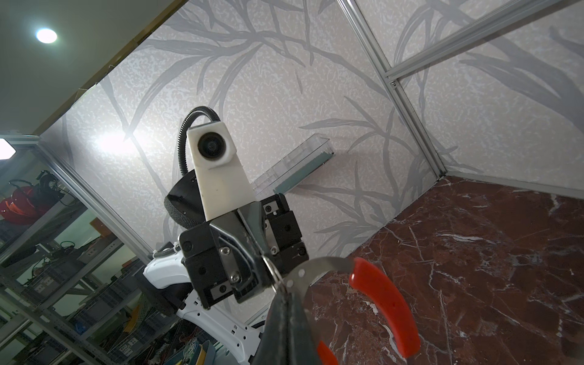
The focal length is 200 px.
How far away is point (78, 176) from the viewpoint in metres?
0.682

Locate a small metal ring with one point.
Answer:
(272, 268)

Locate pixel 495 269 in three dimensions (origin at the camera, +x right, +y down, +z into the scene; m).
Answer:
(0.438, 0.165, 0.426)

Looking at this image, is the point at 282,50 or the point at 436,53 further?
the point at 282,50

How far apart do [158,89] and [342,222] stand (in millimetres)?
776

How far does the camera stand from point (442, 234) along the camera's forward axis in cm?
56.2

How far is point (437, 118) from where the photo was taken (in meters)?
0.660

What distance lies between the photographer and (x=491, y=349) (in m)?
0.343

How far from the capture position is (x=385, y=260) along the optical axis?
2.046ft

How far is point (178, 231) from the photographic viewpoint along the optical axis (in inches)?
29.48

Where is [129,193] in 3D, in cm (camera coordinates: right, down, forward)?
(-53.4, 3.0, 70.9)

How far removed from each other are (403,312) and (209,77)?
74.7 cm

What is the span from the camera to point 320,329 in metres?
0.588

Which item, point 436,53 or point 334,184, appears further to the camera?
point 334,184

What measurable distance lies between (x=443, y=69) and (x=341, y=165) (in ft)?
1.228

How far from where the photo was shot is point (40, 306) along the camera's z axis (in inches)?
74.28

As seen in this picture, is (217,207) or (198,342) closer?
(217,207)

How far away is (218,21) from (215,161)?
676mm
